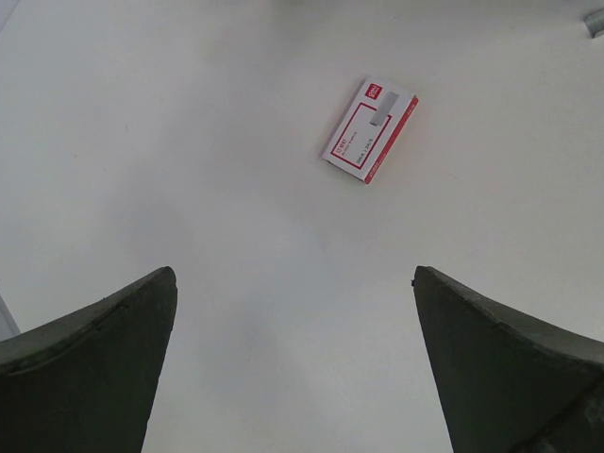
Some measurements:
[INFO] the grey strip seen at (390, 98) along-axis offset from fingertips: 174 mm
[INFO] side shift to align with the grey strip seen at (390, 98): 67 mm right
